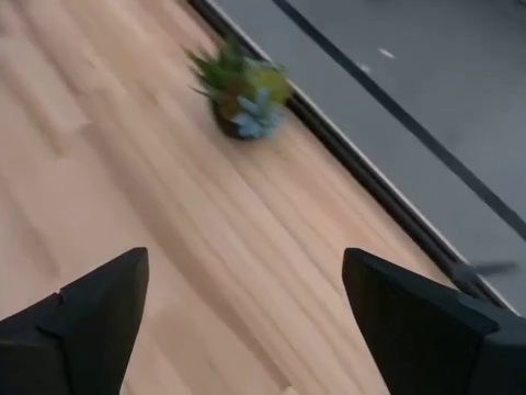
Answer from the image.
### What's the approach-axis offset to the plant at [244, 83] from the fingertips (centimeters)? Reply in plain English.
The remaining forward travel before the fingers are even with the plant at [244, 83] is 35.3 cm.

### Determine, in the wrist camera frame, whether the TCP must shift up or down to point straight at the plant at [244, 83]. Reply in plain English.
Seen from the hand camera, aiming at the plant at [244, 83] calls for a shift up.

